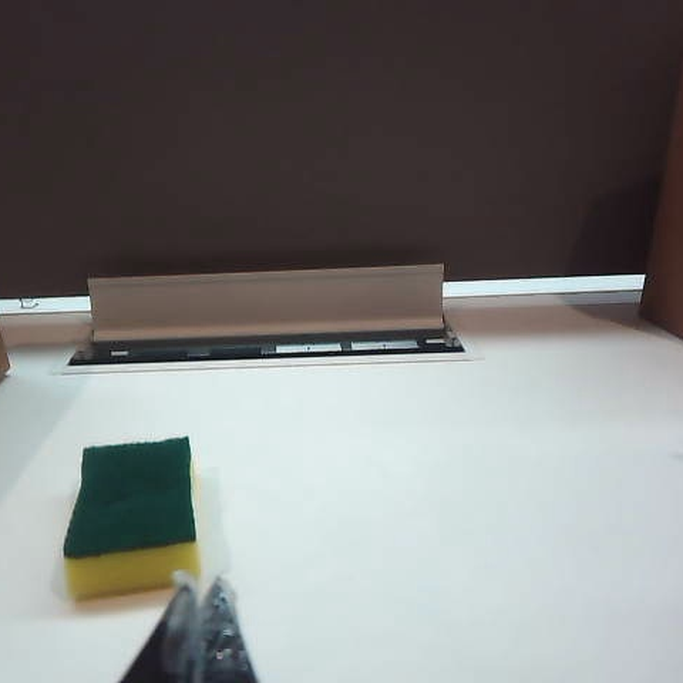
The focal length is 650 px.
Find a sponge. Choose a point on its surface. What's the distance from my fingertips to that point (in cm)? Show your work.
Where the fingertips would meet: at (205, 591), depth ~ 9.6 cm
Sponge: at (133, 534), depth ~ 34.6 cm
Forward = object depth - fingertip depth = 34.6 - 9.6 = 25.0 cm
Right of the fingertips ~ -6.2 cm
Down from the fingertips ~ 6.7 cm
Total distance = sqrt(forward**2 + right**2 + down**2) = sqrt(25.0**2 + (-6.2)**2 + 6.7**2) = 26.6 cm
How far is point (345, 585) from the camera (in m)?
0.346
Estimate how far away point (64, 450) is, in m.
0.479
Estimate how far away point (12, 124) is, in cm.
64.5
